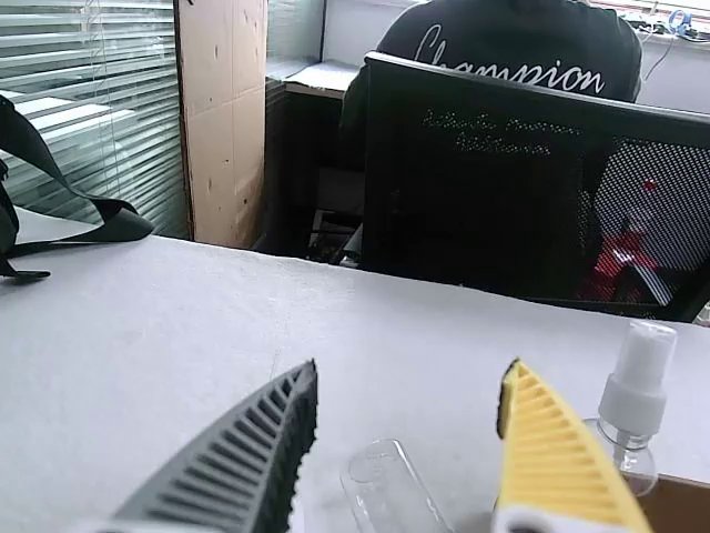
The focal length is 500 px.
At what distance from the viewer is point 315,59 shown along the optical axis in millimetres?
2881

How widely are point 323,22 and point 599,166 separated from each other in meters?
2.66

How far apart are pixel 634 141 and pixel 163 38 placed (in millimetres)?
1006

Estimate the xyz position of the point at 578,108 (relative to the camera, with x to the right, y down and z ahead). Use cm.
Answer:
(24.4, -17.6, 55.1)

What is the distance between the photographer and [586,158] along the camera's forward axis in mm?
597

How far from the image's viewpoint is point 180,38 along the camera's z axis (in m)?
1.19

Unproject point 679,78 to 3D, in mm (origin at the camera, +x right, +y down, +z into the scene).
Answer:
(1554, -914, 2404)

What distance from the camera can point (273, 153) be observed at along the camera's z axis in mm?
1991

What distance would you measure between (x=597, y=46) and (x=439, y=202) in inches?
17.97

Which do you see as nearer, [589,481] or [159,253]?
[589,481]

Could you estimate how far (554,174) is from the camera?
0.62m

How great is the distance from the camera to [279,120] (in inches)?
78.01

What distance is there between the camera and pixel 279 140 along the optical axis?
202.1 centimetres

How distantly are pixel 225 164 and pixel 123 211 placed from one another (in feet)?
3.30

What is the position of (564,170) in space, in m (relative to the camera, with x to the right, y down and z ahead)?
(0.254, -0.119, 0.613)

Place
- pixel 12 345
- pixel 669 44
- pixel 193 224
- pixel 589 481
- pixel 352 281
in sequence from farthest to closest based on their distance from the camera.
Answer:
pixel 669 44 > pixel 193 224 > pixel 352 281 > pixel 12 345 > pixel 589 481

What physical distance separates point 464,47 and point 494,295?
536 mm

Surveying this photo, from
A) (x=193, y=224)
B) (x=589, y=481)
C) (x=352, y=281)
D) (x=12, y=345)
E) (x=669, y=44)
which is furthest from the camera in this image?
(x=669, y=44)

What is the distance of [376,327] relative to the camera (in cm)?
47.6

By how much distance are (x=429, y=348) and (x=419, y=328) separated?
0.03 meters

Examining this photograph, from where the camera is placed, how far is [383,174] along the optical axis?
66.6 centimetres

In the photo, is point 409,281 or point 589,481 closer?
point 589,481
